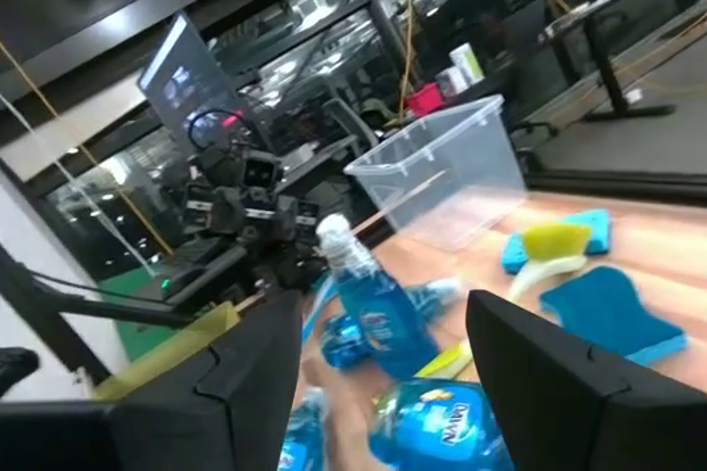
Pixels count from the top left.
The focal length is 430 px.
**To approach the blue sponge @ (600,309) from its side facing away from the gripper, should you come in from the left or right, in the camera's view?
A: right
B: left**
A

**In an unaltered print of this photo, which half, left or right, should you tell a friend to check for the blue sponge @ (600,309)?
A: right
B: left**
A

